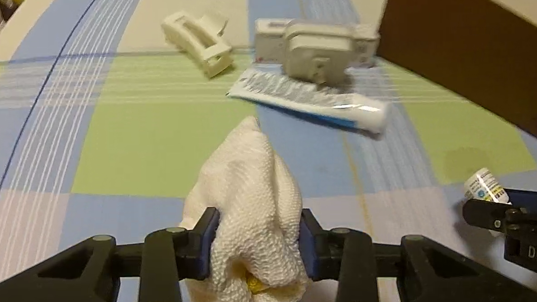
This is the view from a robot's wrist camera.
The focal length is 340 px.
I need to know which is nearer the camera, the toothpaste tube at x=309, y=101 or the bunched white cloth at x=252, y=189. The bunched white cloth
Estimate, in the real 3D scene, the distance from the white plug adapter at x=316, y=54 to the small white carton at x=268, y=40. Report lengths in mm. 59 millimetres
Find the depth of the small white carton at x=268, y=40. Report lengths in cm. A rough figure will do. 32 centimetres
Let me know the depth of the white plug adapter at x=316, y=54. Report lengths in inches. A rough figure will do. 11 inches
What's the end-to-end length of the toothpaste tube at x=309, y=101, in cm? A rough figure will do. 14 centimetres
